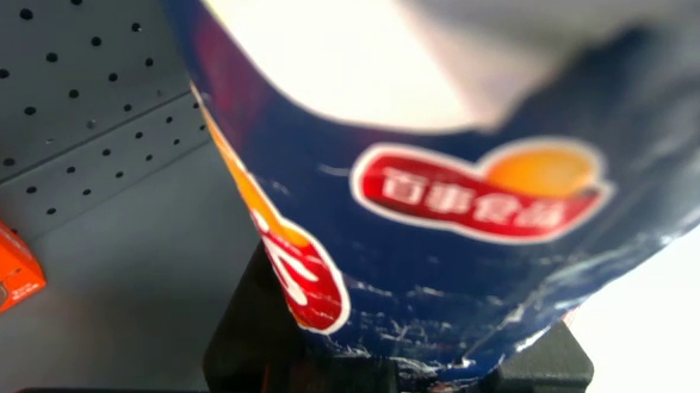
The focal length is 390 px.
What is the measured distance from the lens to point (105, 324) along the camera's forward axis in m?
0.241

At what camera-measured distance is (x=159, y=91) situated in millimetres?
276

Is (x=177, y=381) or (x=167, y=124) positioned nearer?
(x=177, y=381)

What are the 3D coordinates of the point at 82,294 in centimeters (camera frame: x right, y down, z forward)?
(-17.3, 6.4, 25.0)

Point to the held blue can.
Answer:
[463,201]

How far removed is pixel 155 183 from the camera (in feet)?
1.015

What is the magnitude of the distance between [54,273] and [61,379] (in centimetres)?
7.2

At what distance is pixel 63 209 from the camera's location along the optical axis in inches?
10.66

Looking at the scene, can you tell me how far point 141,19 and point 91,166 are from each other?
0.107m

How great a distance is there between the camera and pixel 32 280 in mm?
240

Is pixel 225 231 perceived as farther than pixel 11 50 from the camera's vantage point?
Yes

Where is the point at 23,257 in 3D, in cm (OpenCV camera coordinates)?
(-20.1, 3.8, 23.5)

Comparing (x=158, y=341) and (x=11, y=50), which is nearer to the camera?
(x=11, y=50)

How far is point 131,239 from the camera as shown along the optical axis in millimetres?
278

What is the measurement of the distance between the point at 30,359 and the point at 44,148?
12.6 cm

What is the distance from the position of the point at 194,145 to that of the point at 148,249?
0.325ft

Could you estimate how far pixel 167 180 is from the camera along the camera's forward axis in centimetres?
31.3

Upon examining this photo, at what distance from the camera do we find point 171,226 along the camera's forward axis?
0.289 metres
